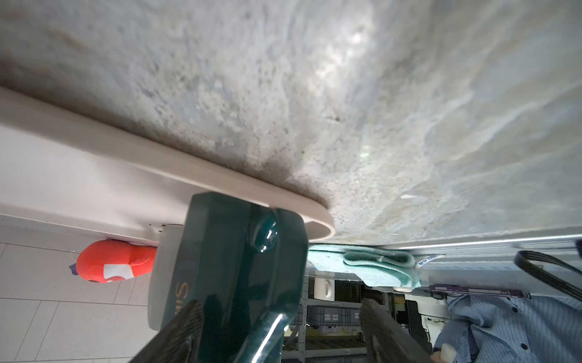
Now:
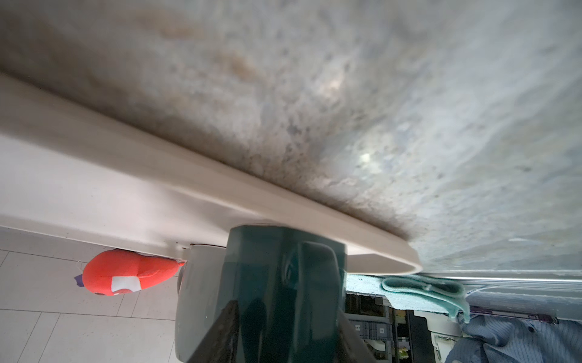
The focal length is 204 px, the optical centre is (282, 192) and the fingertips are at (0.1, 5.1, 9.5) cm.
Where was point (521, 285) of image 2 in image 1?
[460, 252]
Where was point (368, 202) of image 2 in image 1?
[260, 162]
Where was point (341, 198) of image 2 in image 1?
[237, 160]
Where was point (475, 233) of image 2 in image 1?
[369, 192]
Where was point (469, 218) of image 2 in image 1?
[348, 174]
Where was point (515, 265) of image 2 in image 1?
[436, 228]
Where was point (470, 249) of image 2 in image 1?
[384, 212]
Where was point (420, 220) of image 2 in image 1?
[316, 180]
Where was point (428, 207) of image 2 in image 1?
[307, 164]
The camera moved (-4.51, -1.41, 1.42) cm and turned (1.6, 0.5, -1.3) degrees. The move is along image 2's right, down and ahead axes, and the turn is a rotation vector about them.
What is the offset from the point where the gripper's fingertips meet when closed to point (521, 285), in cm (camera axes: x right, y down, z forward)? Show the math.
Match in image 1: (460, 252)
Lens distortion: small
Without the rotation = (460, 252) rotated by (-1.6, -0.5, 1.3) degrees = (457, 262)
Parallax in x = 457 − 521 = -64 px
Pixels from centre = 457 − 282 = 175 px
Depth = (focal length × move right − pixels from centre × move ahead) ÷ parallax = (204 × (-4.51) − 175 × 1.42) ÷ (-64) = (-920.04 − 248.5) ÷ (-64) = -1168.54 ÷ (-64) = 18.3 cm
Right of the camera ≈ 21.6 cm
Down from the camera ≈ 7.7 cm
From the fingertips = (right, down, depth) − fingertips = (21.6, 7.7, 18.3) − (0.1, 5.1, 9.5) = (21.5, 2.6, 8.8) cm
Between the fingers? no
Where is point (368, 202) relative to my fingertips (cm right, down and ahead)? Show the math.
Match in image 1: (260, 162)
Lens distortion: small
Without the rotation = (260, 162) rotated by (-1.6, -0.5, 1.3) degrees = (259, 167)
Parallax in x = 259 − 368 = -109 px
Pixels from centre = 259 − 282 = -23 px
Depth = (focal length × move right − pixels from centre × move ahead) ÷ parallax = (204 × (-4.51) − (-23) × 1.42) ÷ (-109) = (-920.04 − (-32.66)) ÷ (-109) = -887.38 ÷ (-109) = 8.1 cm
Right of the camera = (x − centre x) × depth ÷ focal length = (368 − 282) × 8.1 ÷ 204 = 3.4 cm
Down from the camera = (y − centre y) × depth ÷ focal length = (202 − 192) × 8.1 ÷ 204 = 0.4 cm
From the fingertips = (right, down, depth) − fingertips = (3.4, 0.4, 8.1) − (0.1, 5.1, 9.5) = (3.3, -4.7, -1.4) cm
Between the fingers? no
